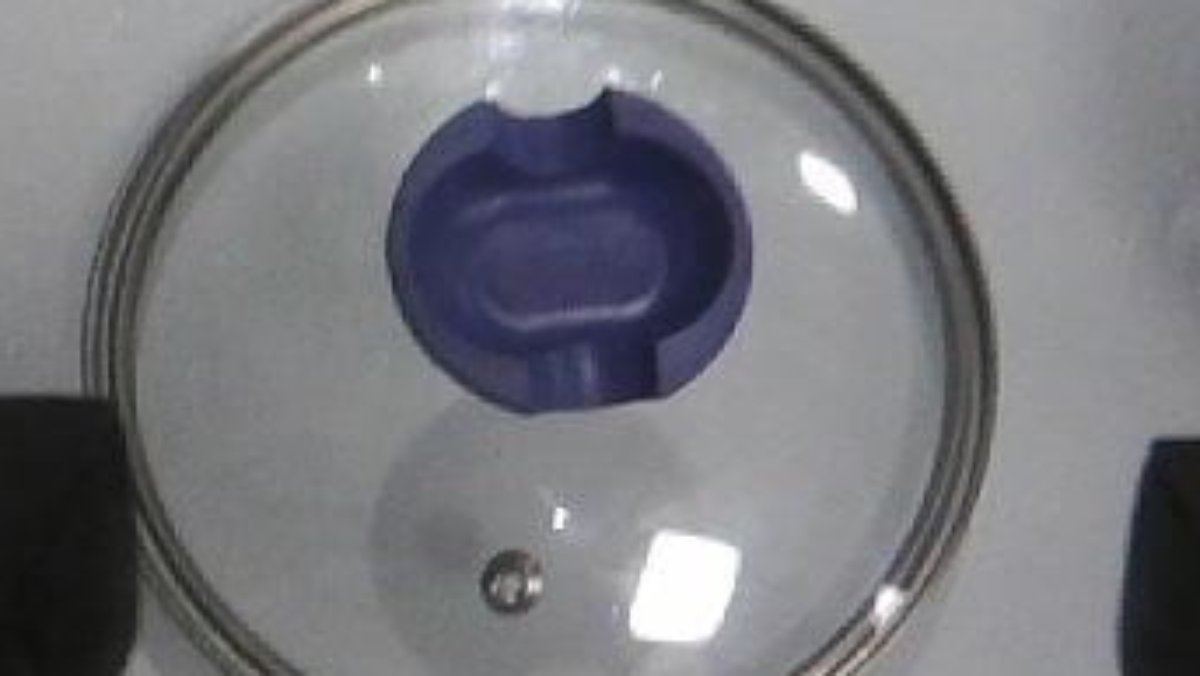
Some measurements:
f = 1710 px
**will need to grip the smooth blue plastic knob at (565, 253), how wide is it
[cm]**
Just about 6.0 cm.

